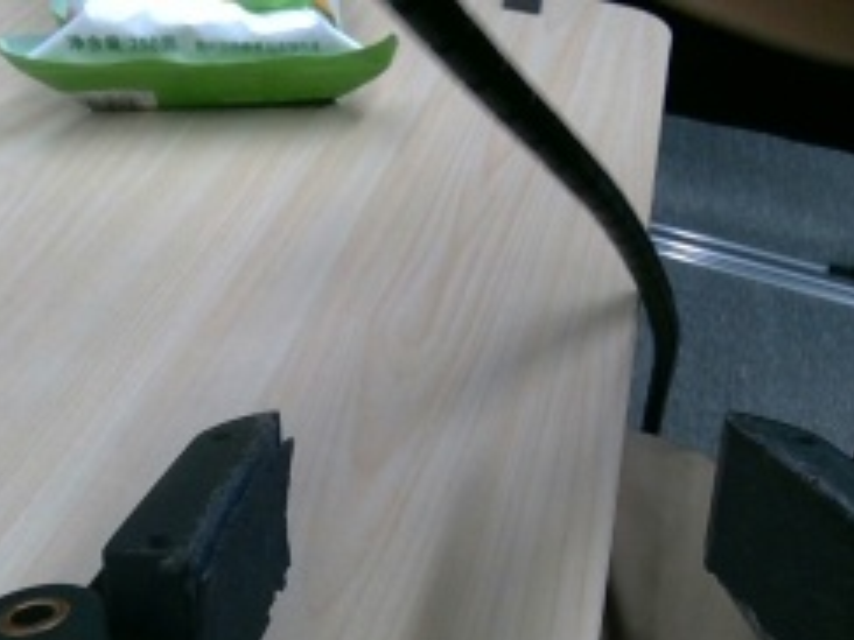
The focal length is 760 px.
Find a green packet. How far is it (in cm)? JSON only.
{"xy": [138, 54], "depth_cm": 27.8}
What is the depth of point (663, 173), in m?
1.51
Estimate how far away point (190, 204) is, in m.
0.28
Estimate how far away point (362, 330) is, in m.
0.24
